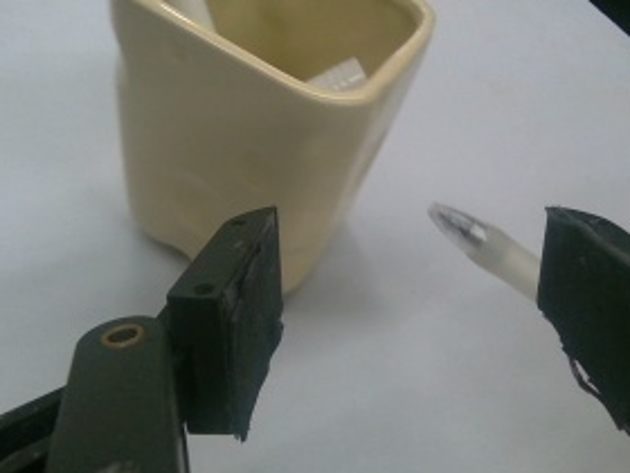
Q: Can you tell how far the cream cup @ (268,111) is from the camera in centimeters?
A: 13.0 centimeters
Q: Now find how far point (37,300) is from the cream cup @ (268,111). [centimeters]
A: 12.2 centimeters
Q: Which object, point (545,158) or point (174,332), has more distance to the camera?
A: point (545,158)
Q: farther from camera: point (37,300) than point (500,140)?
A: no
